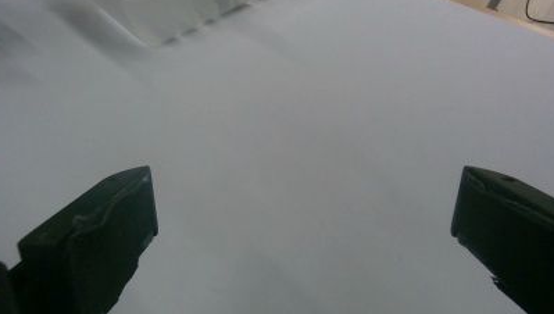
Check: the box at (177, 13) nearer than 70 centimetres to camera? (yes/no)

yes

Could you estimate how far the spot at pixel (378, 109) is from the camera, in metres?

0.257

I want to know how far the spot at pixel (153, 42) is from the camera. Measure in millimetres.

291

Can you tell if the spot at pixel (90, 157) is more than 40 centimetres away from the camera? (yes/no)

no

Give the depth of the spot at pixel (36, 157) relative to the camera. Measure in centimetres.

22.1

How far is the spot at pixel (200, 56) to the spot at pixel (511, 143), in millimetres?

279

